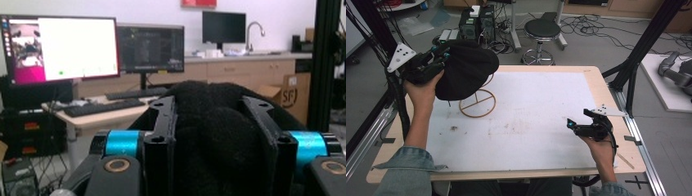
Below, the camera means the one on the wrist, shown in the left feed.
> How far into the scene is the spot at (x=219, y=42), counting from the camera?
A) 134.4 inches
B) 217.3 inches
A)
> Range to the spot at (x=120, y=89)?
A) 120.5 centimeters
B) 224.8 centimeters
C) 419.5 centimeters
B)
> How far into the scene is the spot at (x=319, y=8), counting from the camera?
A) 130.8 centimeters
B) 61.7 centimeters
A)
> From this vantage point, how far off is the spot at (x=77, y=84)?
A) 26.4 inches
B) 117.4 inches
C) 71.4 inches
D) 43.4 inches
C)
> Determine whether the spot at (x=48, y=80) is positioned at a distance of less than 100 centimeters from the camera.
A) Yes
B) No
B)
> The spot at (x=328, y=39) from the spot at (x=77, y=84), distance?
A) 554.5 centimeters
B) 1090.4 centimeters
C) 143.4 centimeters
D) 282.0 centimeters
C)
